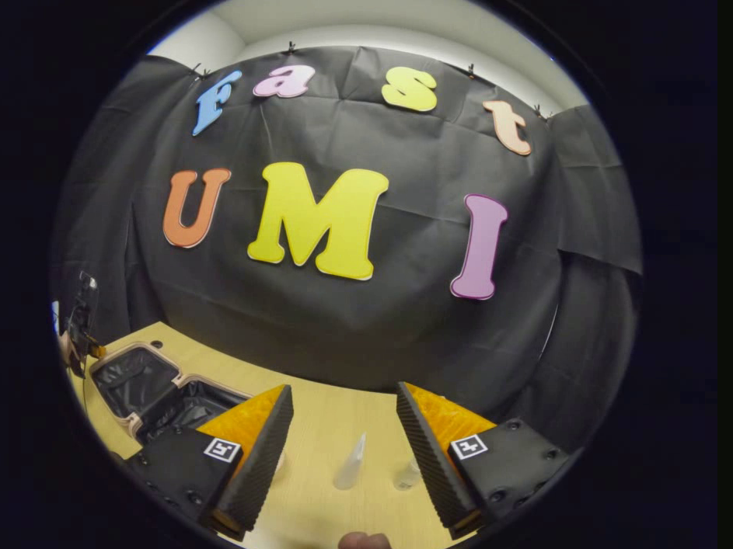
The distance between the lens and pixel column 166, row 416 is 30.4 cm.
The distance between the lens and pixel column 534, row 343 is 71.6 cm.
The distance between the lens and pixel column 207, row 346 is 66.2 cm.
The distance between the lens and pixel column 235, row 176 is 64.7 cm.
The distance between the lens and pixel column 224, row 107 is 62.7 cm.
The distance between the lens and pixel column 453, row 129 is 62.4 cm.
